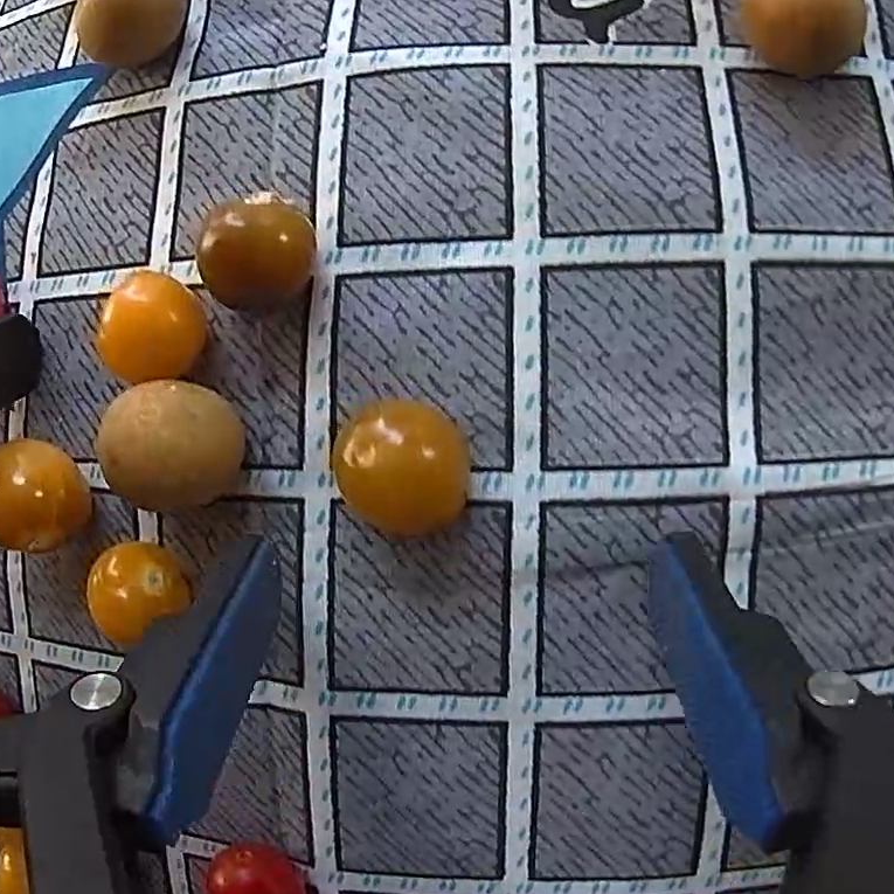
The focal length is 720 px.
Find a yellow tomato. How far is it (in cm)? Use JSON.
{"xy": [401, 465], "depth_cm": 11.7}
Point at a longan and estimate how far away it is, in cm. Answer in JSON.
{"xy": [171, 447], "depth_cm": 11.9}
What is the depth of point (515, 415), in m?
0.131
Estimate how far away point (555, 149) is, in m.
0.135
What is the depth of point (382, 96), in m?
0.141
